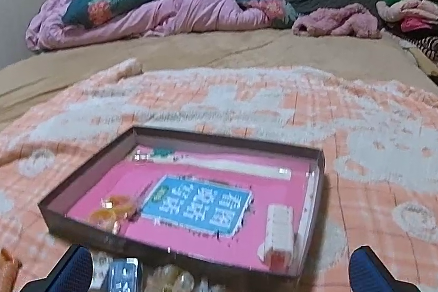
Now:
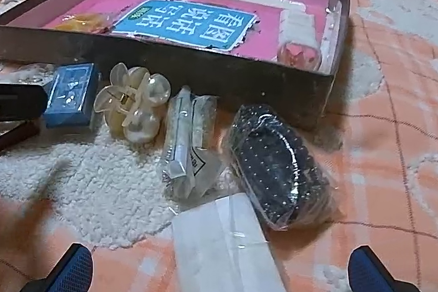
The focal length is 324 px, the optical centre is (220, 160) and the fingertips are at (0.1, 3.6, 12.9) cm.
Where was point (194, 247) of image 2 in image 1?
out of view
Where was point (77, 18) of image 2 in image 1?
[111, 202]
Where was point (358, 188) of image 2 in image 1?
out of view
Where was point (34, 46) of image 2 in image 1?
[85, 233]
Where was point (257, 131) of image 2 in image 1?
out of view
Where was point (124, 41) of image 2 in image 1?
[160, 249]
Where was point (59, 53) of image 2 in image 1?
[107, 244]
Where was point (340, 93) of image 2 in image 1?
[312, 266]
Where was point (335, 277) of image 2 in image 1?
out of view
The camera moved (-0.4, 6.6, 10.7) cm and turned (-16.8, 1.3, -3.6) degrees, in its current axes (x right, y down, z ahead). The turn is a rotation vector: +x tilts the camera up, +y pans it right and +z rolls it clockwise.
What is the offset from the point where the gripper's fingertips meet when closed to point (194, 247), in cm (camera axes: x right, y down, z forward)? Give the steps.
Same point in image 1: out of view, so can't triangulate
Estimated depth ≈ 13.5 cm
Right of the camera = (x − centre x) × depth / focal length = (194 − 220) × 13.5 / 324 = -1.1 cm
Down from the camera = (y − centre y) × depth / focal length = (247 − 160) × 13.5 / 324 = 3.6 cm
Offset = (right, down, depth) − fingertips = (-1.1, 3.6, 13.5) − (0.1, 3.6, 12.9) = (-1.2, 0.0, 0.6) cm
Between the fingers? maybe
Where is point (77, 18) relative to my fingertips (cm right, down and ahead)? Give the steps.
Same point in image 1: (111, 202)
Lens distortion: too large to triangulate
Estimated depth ≈ 26.9 cm
Right of the camera ≈ -13.8 cm
Down from the camera ≈ -13.7 cm
Offset = (right, down, depth) − fingertips = (-13.8, -13.7, 26.9) − (0.1, 3.6, 12.9) = (-13.9, -17.3, 14.0) cm
Between the fingers? no
